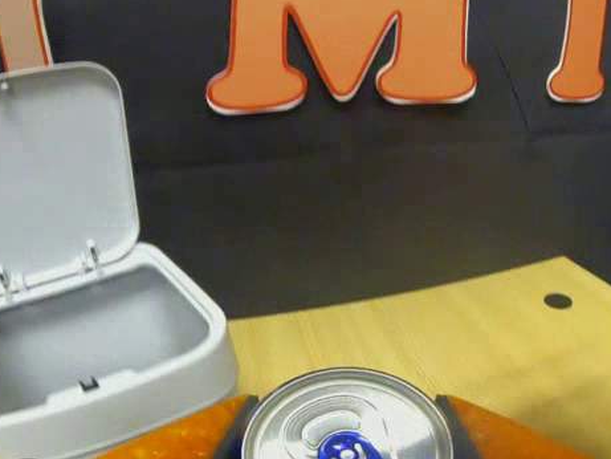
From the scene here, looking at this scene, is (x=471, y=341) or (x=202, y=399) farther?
(x=471, y=341)

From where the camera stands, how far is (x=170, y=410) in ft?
0.883

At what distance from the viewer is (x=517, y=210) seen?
726 mm

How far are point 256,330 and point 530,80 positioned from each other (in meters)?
0.680

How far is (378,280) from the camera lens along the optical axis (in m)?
0.761

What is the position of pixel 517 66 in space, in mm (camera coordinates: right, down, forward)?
(328, -285, 555)

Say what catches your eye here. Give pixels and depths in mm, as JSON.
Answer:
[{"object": "white desktop bin", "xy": [89, 366], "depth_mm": 451}, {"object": "pop can", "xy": [349, 450], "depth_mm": 97}]

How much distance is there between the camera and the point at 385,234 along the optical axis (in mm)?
700

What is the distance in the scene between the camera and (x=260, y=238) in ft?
2.155

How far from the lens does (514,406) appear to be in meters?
0.512

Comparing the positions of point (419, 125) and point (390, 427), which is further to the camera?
point (419, 125)

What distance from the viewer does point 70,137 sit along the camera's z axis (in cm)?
34.5

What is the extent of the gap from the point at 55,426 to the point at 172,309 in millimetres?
223

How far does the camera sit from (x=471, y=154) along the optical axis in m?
0.635

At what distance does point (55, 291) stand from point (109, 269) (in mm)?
67

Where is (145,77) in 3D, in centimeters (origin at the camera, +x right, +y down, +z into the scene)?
(-20.7, -21.3, 47.8)

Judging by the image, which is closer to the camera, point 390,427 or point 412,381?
point 390,427

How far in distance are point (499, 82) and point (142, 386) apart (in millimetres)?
635
